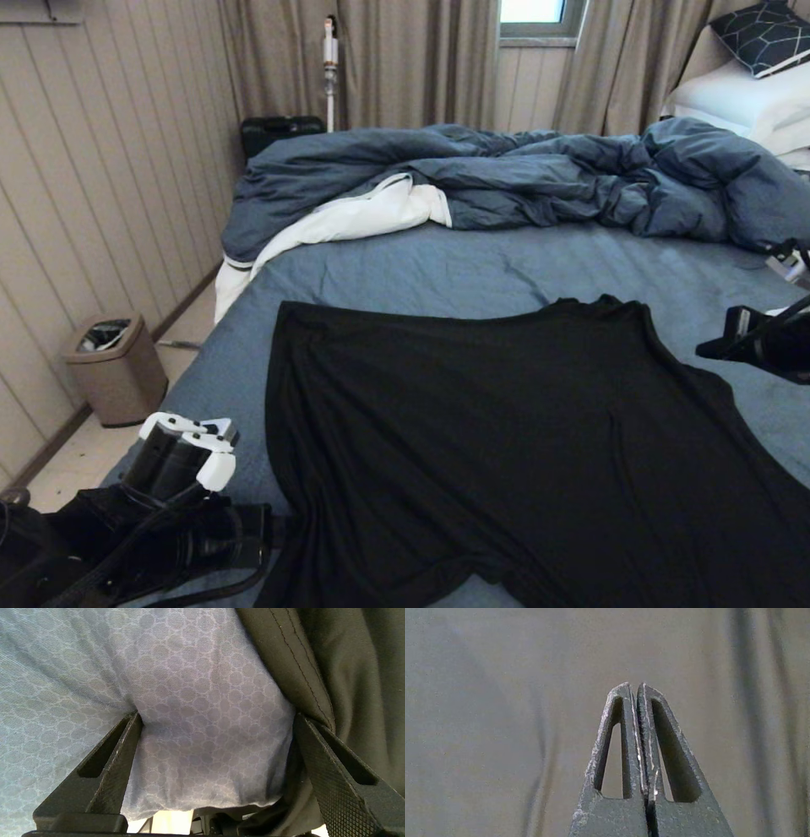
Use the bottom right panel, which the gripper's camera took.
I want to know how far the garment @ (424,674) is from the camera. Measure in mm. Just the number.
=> 294
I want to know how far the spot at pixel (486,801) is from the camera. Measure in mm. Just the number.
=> 267
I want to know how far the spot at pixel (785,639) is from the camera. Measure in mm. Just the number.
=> 207
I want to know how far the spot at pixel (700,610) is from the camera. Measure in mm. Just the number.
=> 225
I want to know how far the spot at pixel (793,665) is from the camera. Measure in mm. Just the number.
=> 205
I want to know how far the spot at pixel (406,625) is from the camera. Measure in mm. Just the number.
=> 306
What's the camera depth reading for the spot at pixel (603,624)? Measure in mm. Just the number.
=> 244
